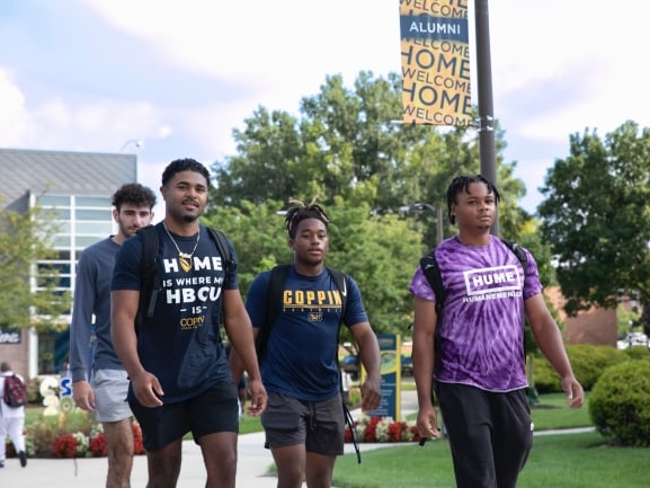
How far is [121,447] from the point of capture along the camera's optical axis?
7.18 metres

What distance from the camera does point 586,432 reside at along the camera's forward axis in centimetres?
1863

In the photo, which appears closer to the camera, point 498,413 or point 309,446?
point 498,413

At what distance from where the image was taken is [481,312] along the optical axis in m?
5.50

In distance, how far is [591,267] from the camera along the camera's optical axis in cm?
5580

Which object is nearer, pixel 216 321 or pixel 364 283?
pixel 216 321

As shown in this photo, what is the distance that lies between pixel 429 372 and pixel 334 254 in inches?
1279

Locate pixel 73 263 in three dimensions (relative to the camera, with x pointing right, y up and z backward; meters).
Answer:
(-14.98, -1.14, -67.33)

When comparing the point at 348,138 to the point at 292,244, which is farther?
the point at 348,138

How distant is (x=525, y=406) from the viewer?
18.4 feet

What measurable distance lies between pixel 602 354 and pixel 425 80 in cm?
2960

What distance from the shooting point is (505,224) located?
5854 cm

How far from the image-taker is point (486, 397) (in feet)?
18.0

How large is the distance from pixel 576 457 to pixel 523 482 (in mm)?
3034

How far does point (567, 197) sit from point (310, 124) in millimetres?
14440

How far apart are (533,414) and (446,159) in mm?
34050

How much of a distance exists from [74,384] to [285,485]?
4.82ft

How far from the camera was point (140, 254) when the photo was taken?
18.0 feet

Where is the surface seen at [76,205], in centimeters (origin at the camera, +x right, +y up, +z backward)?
(-1495, 230, -6783)

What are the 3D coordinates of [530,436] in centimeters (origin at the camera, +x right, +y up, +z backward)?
(102, -96, -562)

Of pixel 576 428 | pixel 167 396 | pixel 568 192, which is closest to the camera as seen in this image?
pixel 167 396

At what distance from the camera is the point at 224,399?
5.64 meters

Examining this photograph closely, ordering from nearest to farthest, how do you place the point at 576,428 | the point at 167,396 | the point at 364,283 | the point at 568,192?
the point at 167,396, the point at 576,428, the point at 364,283, the point at 568,192
